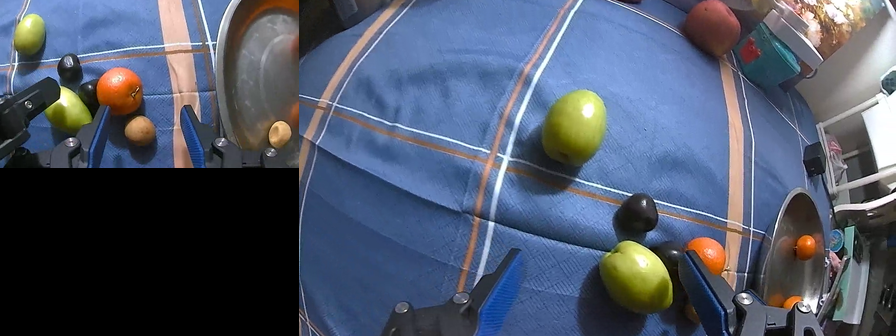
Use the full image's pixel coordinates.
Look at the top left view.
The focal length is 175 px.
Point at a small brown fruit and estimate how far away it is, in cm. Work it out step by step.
Location: (140, 131)
Opposite edges: (123, 131), (155, 131)
Apparent span = 155 - 123 = 32 px
Physical span ≈ 2.6 cm
Depth = focal length * physical span / apparent span = 175 * 2.6 / 32 = 14.2 cm
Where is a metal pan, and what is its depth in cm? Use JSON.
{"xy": [219, 54], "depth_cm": 12.9}
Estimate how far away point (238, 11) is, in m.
0.143
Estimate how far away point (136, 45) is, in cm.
17.1
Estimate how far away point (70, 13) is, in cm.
19.2
